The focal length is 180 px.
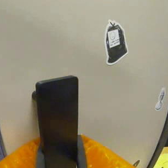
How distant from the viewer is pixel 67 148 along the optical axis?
0.128 m

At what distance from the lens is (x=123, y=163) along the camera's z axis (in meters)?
0.104

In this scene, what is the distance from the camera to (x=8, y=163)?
100 mm

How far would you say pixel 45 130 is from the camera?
0.113 meters

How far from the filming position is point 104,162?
0.346 feet

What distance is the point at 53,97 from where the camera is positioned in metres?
0.112

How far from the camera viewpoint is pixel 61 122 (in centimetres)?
11.9

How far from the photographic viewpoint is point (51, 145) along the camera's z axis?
0.118 meters
